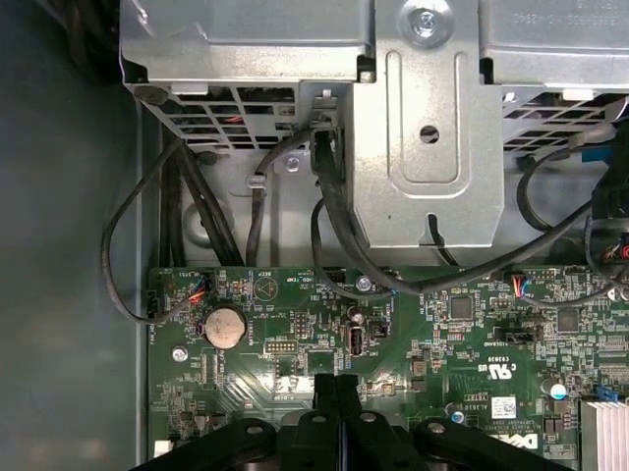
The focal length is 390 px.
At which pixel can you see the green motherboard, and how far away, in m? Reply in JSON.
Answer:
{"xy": [472, 340], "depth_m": 0.204}

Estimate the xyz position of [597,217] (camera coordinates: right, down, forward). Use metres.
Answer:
(0.118, -0.009, 0.160)

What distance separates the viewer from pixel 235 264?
211 mm

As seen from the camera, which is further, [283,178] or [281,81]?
[283,178]

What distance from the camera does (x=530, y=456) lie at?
0.09m

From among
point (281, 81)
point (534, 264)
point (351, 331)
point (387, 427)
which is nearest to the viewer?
point (387, 427)

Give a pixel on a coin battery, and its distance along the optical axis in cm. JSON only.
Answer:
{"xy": [223, 327], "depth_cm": 19.4}

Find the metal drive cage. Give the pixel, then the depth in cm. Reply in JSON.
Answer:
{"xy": [428, 185], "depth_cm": 12.2}

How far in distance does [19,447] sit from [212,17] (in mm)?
140

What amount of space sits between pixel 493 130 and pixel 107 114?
150 mm

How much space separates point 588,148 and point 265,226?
0.555 feet

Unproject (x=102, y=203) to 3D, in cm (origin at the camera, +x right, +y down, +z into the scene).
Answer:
(-8.5, -1.5, 15.8)

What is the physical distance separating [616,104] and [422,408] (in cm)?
16.0

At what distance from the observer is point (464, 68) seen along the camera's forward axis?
0.12 meters

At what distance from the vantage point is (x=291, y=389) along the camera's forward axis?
0.20m

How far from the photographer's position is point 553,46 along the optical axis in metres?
0.13

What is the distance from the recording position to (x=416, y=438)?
0.354 feet

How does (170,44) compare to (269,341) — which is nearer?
(170,44)

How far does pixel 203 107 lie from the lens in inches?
5.81

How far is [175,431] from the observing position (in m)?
0.20
